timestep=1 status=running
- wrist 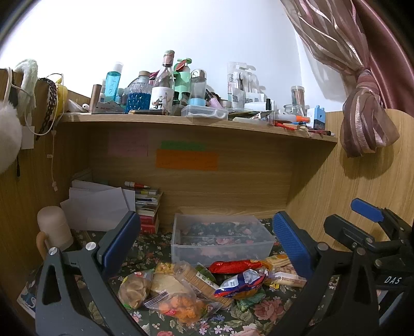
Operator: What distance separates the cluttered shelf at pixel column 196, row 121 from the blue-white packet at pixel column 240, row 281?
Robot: About 29.1 cm, straight-line.
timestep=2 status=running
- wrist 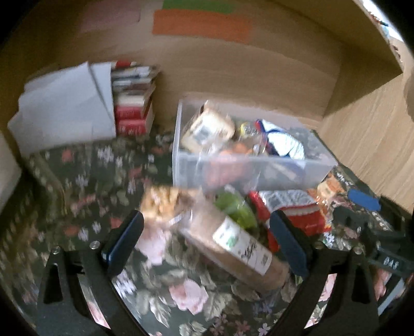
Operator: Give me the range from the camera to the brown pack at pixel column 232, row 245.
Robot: I'd estimate 11.4 cm.
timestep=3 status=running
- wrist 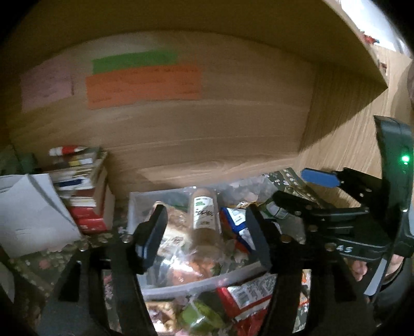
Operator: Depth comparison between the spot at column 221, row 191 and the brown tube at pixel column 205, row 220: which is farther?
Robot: It's the spot at column 221, row 191.
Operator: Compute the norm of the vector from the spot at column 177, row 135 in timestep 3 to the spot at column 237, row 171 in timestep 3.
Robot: ~17.9 cm
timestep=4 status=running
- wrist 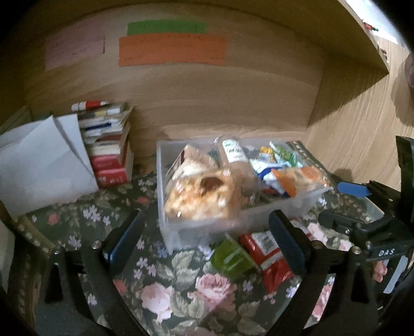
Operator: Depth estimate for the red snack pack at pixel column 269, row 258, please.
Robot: The red snack pack at pixel column 269, row 258 sits about 16.1 cm away.
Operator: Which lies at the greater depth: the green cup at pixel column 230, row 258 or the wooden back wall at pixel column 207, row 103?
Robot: That would be the wooden back wall.
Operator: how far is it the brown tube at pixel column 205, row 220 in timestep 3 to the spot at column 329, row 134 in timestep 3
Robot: About 36.8 cm apart.
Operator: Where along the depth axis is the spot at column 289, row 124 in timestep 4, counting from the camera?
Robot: 41.2 cm, roughly.
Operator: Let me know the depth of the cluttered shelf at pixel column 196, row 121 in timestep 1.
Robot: It's roughly 28.7 cm from the lens.
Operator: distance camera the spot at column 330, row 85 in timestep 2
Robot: Its depth is about 32.5 cm.
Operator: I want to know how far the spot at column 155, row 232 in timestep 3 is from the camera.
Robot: The spot at column 155, row 232 in timestep 3 sits about 8.9 cm away.
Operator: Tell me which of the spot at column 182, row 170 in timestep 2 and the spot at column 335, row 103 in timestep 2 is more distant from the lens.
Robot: That's the spot at column 335, row 103 in timestep 2.
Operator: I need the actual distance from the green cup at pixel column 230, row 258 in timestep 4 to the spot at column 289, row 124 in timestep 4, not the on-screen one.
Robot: The distance is about 40.8 cm.
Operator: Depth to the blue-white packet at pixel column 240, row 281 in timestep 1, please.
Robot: I'd estimate 20.4 cm.
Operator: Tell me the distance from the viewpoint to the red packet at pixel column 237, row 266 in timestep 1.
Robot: It's roughly 26.2 cm from the lens.
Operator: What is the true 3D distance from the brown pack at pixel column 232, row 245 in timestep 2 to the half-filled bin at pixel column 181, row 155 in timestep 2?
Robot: Around 9.4 cm, point to point.
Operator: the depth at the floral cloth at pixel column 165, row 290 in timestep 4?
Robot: Estimated at 14.1 cm.
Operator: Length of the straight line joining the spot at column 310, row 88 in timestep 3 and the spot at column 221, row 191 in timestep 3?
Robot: The distance is about 35.8 cm.
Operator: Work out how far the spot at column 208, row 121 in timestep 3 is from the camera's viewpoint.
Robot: Around 29.8 cm.
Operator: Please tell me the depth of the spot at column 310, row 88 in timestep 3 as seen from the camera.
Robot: 31.7 cm.
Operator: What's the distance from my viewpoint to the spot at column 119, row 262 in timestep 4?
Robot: Estimated at 6.2 cm.
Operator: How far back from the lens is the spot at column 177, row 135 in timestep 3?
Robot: It's 29.3 cm away.
